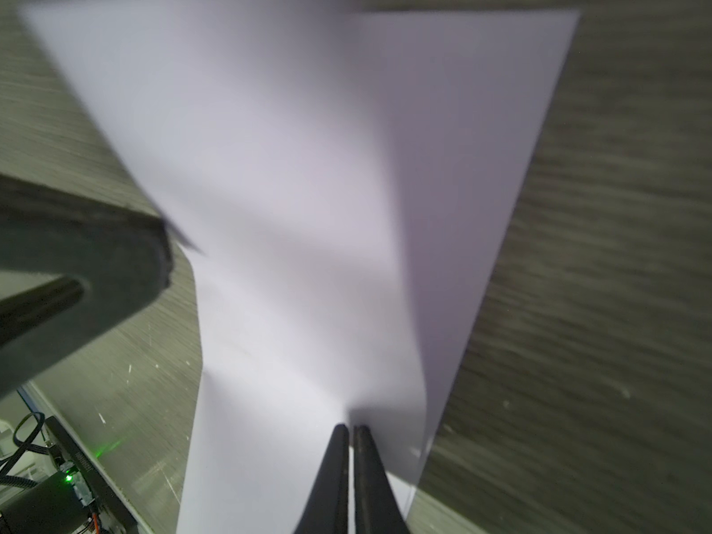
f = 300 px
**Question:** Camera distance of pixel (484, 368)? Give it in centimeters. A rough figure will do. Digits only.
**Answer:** 7

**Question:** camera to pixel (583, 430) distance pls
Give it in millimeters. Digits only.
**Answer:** 60

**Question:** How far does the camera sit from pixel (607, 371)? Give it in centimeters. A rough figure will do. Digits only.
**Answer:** 6

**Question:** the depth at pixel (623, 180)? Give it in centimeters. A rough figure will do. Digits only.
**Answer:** 5

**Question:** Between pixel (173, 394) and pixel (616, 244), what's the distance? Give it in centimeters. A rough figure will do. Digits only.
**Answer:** 19

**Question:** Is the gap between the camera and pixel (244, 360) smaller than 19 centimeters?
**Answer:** yes

